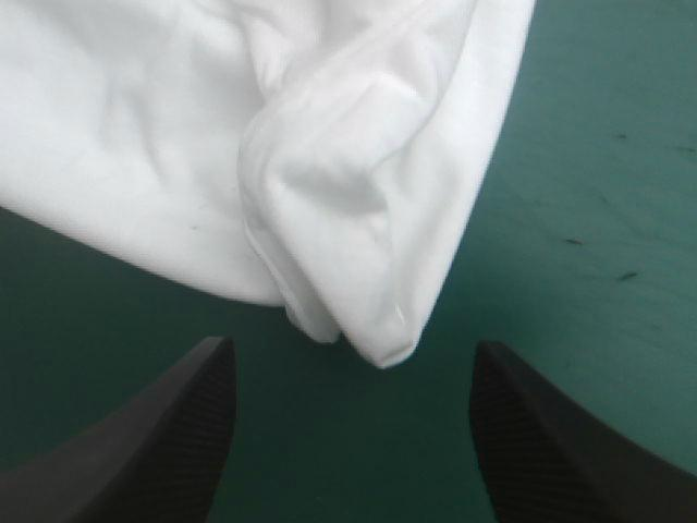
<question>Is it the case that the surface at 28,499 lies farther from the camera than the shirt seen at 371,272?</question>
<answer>no</answer>
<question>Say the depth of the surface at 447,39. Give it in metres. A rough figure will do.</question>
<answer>~0.14 m</answer>
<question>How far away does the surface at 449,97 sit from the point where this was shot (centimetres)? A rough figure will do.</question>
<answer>~15 cm</answer>
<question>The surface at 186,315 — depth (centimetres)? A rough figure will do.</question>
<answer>~18 cm</answer>
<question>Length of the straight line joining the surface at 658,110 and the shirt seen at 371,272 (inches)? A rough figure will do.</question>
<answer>~4 in</answer>
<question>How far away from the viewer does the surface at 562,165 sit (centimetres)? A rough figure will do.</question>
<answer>~16 cm</answer>
